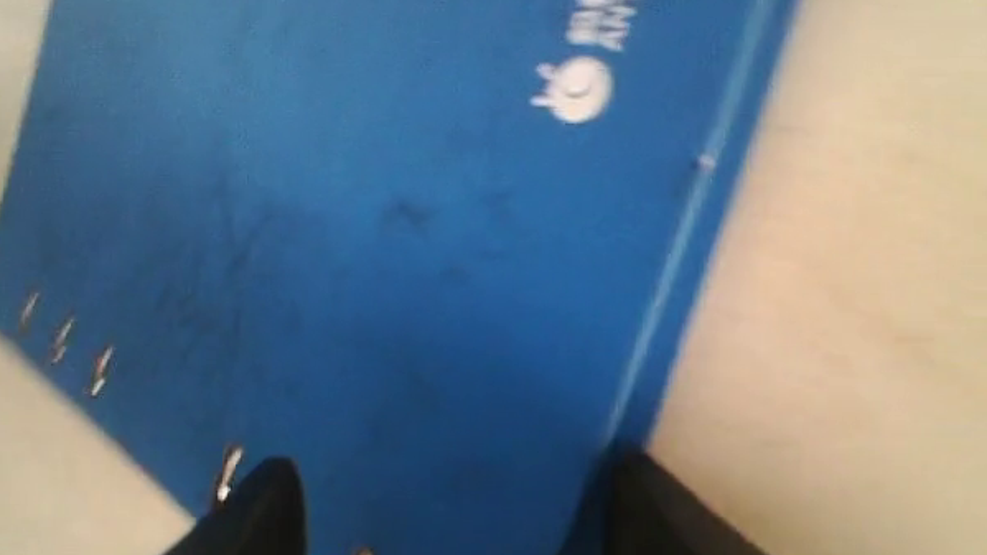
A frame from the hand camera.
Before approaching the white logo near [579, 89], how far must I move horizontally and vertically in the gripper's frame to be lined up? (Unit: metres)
right 0.018 / up 0.059
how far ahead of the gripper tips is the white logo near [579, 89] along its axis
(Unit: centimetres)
1.6
